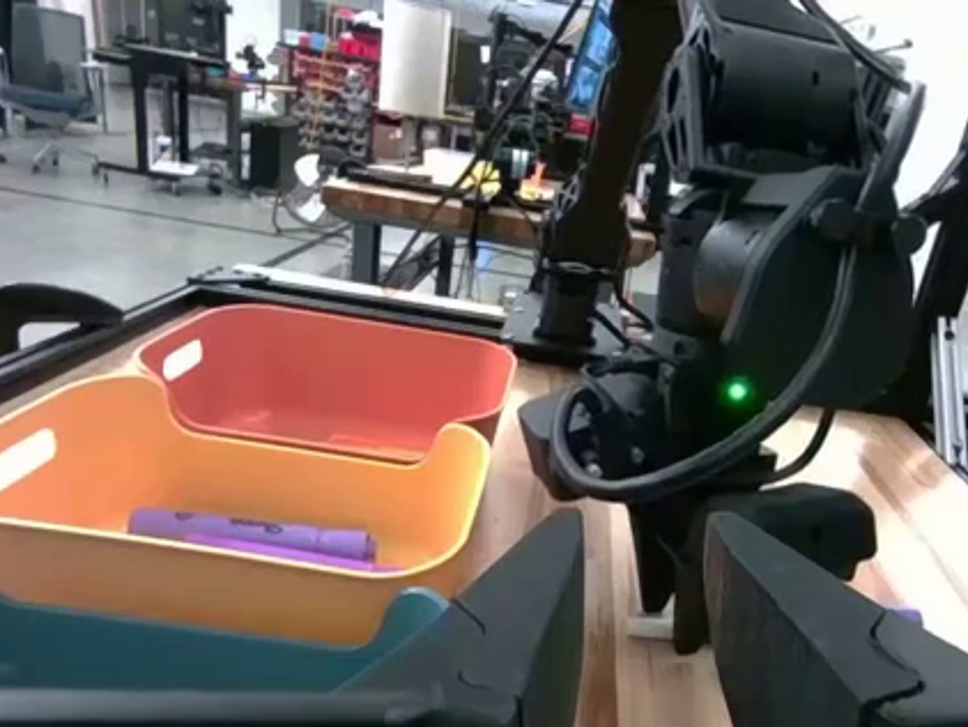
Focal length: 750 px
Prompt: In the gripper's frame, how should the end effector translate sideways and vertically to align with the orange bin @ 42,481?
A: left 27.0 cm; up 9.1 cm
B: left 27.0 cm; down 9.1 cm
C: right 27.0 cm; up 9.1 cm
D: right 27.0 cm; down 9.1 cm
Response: B

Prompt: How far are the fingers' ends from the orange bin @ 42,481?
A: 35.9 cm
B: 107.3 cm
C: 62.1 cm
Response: A

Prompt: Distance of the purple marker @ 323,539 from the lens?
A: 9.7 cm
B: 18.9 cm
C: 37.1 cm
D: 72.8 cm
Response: C

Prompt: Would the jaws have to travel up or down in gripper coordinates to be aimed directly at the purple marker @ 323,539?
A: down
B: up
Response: A

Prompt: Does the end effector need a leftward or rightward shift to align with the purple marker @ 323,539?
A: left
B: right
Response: A

